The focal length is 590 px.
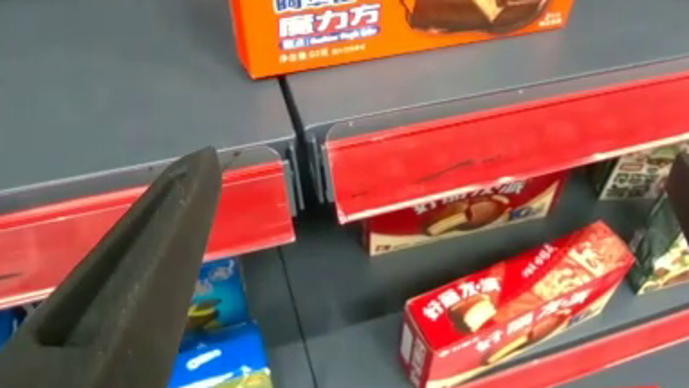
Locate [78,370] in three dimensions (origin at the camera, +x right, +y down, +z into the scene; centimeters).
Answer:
(-3.1, 2.1, 7.4)

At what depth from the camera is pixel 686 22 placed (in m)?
0.278

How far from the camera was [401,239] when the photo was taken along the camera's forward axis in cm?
60.9

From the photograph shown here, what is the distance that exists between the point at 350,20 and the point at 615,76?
0.123 metres

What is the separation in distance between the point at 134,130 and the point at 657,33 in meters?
0.243

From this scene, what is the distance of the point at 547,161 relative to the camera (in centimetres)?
25.6

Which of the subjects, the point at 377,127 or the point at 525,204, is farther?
the point at 525,204

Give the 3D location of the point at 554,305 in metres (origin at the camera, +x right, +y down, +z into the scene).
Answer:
(0.181, 0.096, 0.491)

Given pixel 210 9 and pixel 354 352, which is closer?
pixel 210 9

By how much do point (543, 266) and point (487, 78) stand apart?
0.949 feet

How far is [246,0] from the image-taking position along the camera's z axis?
22.2 centimetres

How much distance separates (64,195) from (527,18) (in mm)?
206

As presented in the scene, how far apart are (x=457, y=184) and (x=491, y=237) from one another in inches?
15.79

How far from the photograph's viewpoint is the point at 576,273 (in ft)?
1.615

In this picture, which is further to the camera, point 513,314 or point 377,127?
point 513,314

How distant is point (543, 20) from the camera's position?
0.877 ft

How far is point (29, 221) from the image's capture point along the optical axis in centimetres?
22.1

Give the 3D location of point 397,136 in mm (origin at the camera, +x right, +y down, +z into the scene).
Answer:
(22, -23, 236)

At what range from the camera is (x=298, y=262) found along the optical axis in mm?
620

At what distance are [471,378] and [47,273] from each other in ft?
1.312

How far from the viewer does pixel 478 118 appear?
242 millimetres
